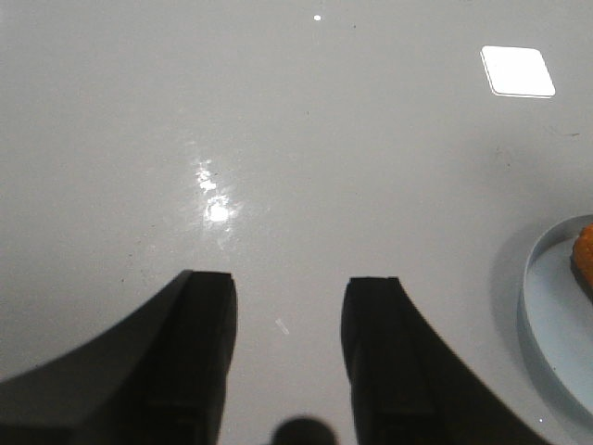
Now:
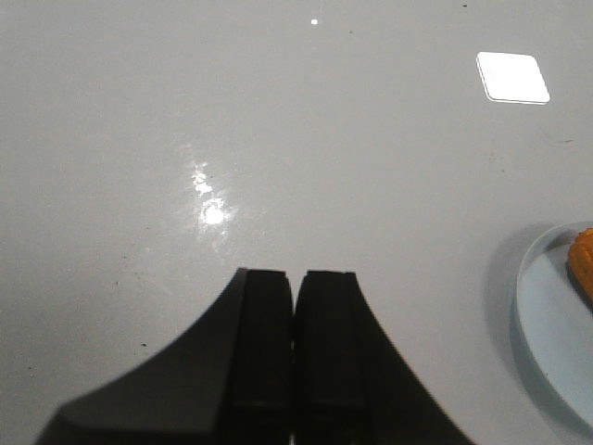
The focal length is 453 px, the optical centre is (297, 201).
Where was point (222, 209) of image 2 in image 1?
[227, 206]
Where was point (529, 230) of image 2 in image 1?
[535, 224]
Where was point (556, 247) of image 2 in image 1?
[561, 242]
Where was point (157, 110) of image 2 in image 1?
[160, 108]
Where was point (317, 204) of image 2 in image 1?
[321, 200]
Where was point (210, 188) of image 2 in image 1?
[215, 185]
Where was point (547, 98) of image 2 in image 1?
[552, 92]
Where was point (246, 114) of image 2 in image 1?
[249, 111]
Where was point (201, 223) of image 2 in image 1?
[206, 221]
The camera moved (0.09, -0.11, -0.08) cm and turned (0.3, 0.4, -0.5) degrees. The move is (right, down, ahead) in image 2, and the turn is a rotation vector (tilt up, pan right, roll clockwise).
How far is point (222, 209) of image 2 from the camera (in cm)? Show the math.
Same point in image 1: (227, 206)
Lens distortion: small
With the camera's turn undone = (227, 206) rotated by (-0.3, -0.4, 0.5) degrees = (224, 208)
Shift in x = 224 - 222 = 2 px, too small to triangulate
Depth by eye ~ 38.9 cm
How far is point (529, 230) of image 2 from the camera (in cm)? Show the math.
Same point in image 1: (535, 224)
Lens distortion: small
With the camera's turn undone = (535, 224) rotated by (-0.3, -0.4, 0.5) degrees = (531, 228)
Shift in x = 531 - 529 = 2 px, too small to triangulate
Depth by eye ~ 41.2 cm
